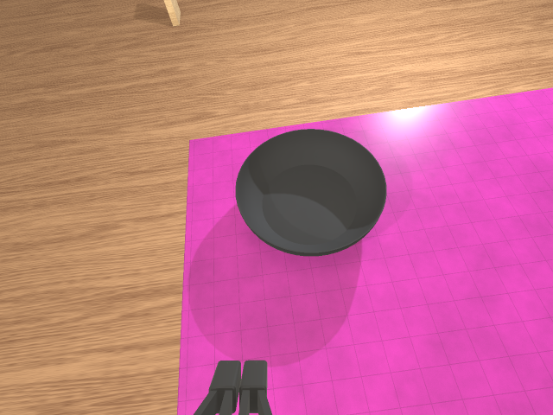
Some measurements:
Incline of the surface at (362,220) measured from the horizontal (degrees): 41
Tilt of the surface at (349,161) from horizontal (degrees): 49
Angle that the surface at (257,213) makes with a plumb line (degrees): 53
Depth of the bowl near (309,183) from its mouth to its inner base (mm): 54
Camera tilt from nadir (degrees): 31
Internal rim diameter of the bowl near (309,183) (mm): 229
